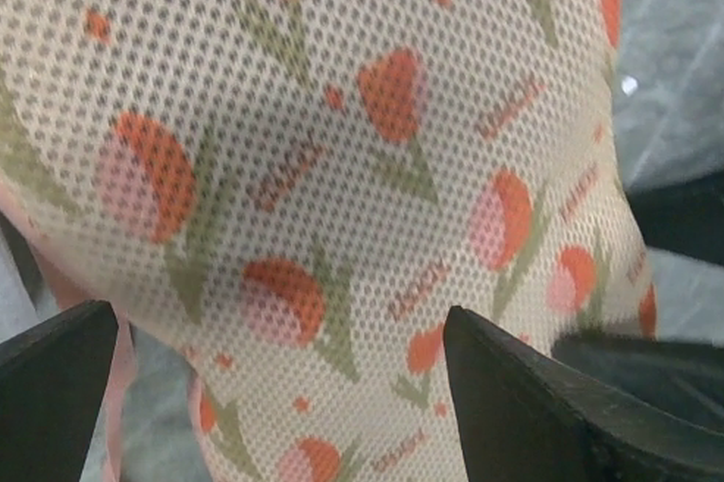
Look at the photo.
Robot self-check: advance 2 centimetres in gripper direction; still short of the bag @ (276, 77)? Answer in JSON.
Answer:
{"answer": true}
